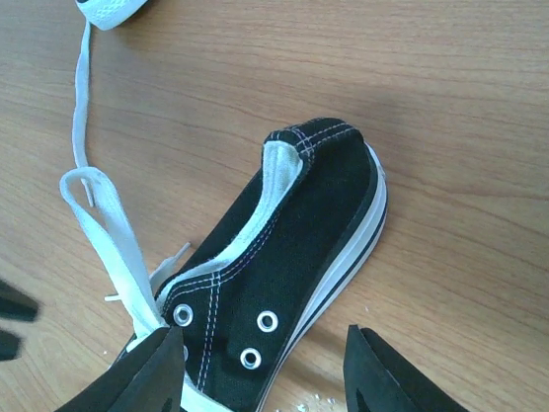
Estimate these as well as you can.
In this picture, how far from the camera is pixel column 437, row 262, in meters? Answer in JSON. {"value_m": 0.171}
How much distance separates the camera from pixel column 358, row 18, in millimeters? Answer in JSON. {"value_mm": 218}
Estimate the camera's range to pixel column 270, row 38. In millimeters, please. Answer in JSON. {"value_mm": 244}
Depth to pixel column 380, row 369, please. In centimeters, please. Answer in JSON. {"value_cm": 6.9}
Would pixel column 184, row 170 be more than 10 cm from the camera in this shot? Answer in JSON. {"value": true}
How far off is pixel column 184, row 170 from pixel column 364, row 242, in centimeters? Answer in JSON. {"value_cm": 13.3}
